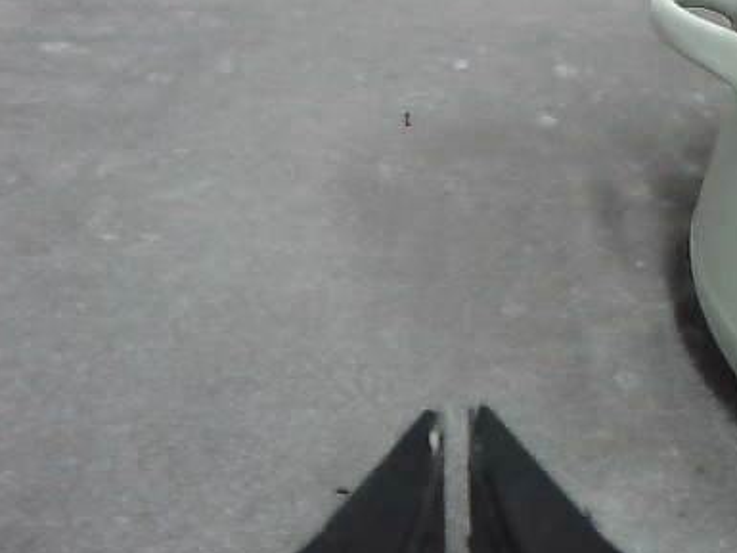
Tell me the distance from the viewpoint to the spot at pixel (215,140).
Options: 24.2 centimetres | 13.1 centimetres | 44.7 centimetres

44.7 centimetres

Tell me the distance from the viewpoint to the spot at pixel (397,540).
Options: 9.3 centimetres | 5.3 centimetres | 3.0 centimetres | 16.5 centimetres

9.3 centimetres

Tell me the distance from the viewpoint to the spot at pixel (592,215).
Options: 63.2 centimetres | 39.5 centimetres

39.5 centimetres

